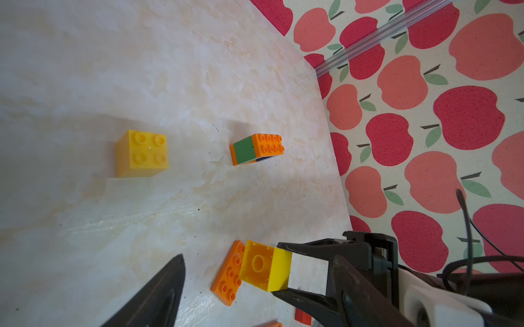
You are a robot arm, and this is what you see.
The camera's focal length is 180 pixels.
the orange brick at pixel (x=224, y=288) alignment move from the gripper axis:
left 4 cm, down 14 cm
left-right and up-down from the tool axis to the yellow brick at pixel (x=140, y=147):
left 10 cm, up 3 cm
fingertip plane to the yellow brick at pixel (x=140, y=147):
8 cm
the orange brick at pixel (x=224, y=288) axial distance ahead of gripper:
7 cm
